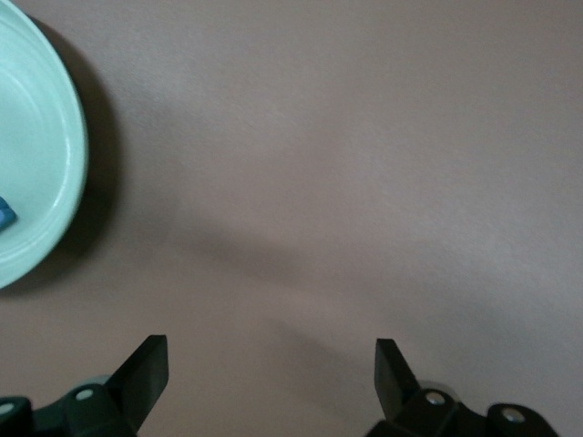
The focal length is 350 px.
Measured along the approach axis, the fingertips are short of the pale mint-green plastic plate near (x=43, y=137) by 75 millimetres.
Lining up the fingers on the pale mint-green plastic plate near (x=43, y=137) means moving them 155 millimetres left and 112 millimetres up.
